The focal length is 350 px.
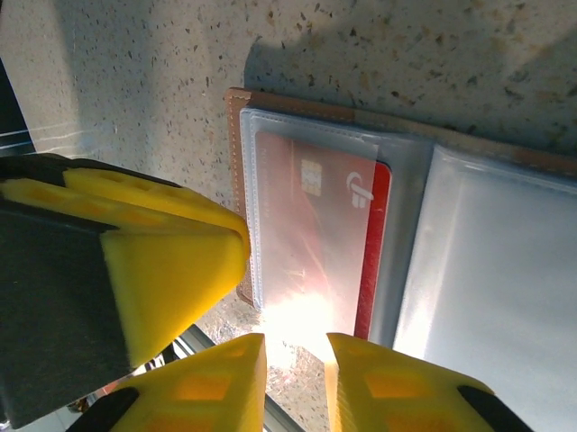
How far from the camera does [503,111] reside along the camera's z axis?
0.077 metres

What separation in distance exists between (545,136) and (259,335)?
3.06 inches

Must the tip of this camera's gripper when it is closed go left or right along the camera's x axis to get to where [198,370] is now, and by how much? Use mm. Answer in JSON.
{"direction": "left", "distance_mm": 20}

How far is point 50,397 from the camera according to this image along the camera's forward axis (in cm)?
8.5

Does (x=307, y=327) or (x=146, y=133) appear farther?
(x=146, y=133)

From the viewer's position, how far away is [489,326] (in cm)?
8.5

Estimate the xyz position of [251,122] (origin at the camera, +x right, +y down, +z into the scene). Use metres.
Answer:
(-0.014, -0.034, 0.125)

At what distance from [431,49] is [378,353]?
0.071 meters

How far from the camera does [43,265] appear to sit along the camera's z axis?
0.250 feet

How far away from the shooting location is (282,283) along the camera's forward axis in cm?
14.5

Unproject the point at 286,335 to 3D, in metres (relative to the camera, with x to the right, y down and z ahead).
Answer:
(-0.002, 0.059, 0.180)

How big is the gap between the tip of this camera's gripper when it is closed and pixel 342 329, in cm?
3.9

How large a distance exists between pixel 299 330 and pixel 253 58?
109 millimetres

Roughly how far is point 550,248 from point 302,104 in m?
0.077

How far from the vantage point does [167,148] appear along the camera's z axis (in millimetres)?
200

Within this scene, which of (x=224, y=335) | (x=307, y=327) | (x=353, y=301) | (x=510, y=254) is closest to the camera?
(x=510, y=254)

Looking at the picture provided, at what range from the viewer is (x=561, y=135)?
0.071 m

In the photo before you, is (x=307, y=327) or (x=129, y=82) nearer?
(x=307, y=327)

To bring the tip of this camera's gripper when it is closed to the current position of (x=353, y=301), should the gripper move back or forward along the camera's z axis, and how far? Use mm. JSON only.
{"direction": "forward", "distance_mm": 24}

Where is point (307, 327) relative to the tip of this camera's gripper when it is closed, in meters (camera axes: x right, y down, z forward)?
(0.006, 0.009, 0.051)

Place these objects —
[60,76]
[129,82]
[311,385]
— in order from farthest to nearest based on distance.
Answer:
[60,76] → [129,82] → [311,385]

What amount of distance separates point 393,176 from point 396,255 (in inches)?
0.89

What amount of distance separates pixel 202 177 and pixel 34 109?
0.355 meters

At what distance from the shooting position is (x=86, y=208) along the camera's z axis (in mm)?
89

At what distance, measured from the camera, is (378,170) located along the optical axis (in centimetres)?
9.3

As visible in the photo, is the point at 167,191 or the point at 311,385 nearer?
the point at 167,191

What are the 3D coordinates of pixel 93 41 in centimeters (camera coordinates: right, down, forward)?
(-12.4, -11.2, 22.0)
